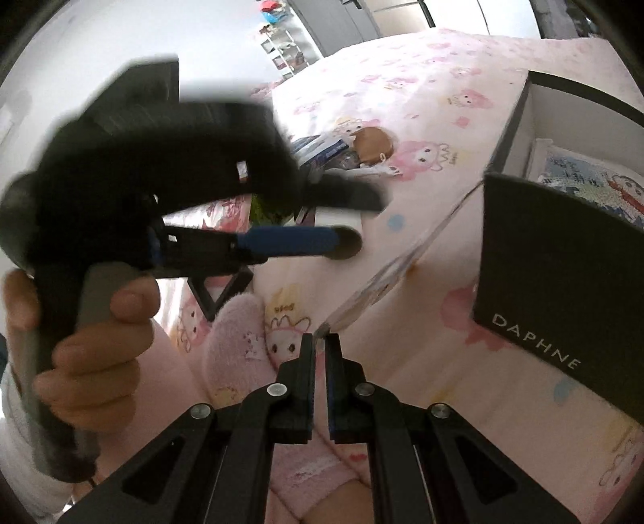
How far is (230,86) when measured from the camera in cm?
162.6

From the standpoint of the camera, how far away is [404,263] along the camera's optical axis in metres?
0.15

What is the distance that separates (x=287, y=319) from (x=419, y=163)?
18.3cm

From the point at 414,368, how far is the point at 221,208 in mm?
293

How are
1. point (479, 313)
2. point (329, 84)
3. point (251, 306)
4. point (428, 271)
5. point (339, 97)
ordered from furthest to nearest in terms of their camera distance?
point (329, 84)
point (339, 97)
point (251, 306)
point (428, 271)
point (479, 313)

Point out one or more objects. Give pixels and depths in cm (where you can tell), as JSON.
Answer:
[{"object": "cartoon-print sheet", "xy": [583, 189]}, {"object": "pink fluffy sock", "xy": [238, 342], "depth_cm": 17.9}, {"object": "card", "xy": [386, 278]}, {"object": "black box", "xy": [560, 282]}]

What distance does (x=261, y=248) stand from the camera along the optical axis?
5.07 inches

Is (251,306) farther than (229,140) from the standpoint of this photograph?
Yes

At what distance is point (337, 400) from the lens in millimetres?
78

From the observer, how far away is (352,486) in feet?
0.36

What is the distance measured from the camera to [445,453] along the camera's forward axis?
0.05 metres

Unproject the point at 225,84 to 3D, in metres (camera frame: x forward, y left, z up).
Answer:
(1.596, 0.814, 1.685)

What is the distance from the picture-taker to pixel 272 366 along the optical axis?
0.17m

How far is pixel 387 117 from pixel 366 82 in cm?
24.9

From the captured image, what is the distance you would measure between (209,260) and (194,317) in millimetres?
145

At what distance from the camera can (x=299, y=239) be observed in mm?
137

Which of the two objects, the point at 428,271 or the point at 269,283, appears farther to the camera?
the point at 269,283

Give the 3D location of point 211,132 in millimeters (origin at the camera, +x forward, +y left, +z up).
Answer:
(52, 27, 37)
